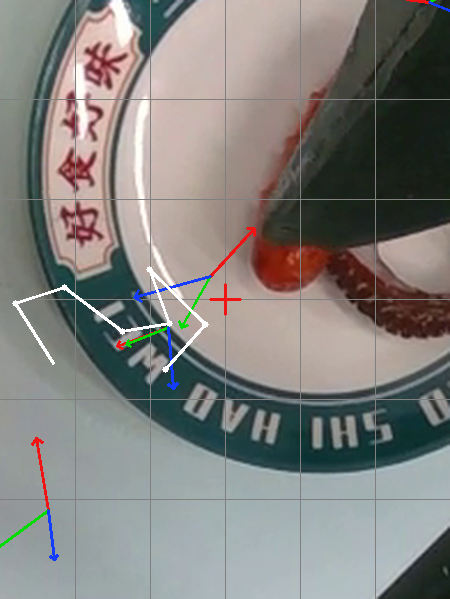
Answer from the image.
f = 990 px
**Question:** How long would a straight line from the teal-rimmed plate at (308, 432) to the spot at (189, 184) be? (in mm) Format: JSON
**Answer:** {"value_mm": 97}

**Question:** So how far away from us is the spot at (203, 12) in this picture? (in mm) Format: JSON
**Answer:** {"value_mm": 362}

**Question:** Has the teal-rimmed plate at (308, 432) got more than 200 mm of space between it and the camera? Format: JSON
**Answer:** {"value": true}

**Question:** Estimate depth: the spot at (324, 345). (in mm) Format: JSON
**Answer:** {"value_mm": 360}

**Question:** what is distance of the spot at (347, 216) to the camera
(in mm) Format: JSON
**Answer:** {"value_mm": 142}

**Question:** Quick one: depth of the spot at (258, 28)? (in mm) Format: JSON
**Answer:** {"value_mm": 363}

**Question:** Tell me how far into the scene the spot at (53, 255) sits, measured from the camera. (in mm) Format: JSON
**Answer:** {"value_mm": 350}

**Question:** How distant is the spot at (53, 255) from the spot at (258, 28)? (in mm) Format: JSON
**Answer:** {"value_mm": 103}

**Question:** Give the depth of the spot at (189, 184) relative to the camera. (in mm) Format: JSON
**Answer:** {"value_mm": 365}

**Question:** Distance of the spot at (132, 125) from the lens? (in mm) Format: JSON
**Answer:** {"value_mm": 363}

